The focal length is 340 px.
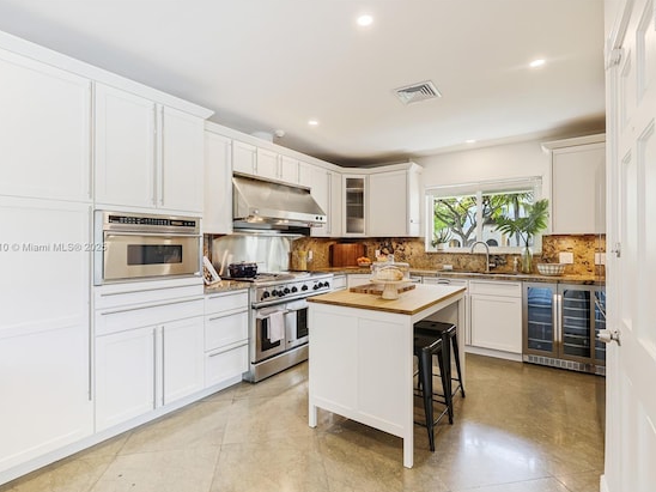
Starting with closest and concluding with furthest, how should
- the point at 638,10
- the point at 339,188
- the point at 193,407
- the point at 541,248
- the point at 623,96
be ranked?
the point at 638,10 → the point at 623,96 → the point at 193,407 → the point at 541,248 → the point at 339,188

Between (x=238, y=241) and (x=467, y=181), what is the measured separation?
305 centimetres

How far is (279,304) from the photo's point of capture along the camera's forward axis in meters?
3.34

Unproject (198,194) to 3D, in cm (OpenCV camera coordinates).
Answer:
(-104, -41, 274)

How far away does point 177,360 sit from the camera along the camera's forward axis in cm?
256

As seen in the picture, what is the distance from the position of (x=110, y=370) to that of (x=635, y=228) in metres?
2.79

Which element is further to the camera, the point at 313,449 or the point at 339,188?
the point at 339,188

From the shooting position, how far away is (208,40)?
2104 millimetres

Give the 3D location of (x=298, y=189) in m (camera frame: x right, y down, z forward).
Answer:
(-0.36, -0.68, 4.13)

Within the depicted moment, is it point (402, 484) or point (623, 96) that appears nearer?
point (623, 96)

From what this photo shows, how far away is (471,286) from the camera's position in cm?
384

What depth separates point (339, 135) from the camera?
3.94 m

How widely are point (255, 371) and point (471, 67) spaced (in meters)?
3.02

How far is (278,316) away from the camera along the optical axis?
324cm

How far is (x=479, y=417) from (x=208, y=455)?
1.86 m

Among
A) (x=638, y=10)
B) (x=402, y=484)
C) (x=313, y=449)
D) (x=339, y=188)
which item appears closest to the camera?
(x=638, y=10)

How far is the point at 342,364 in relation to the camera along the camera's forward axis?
2185 millimetres

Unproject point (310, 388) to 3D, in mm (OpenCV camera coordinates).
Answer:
(-121, 992, 2350)

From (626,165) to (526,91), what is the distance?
1.87 meters

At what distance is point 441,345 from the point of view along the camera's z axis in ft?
7.41

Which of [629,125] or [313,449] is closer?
[629,125]

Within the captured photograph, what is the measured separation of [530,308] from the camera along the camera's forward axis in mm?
3522

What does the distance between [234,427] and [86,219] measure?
5.43 ft
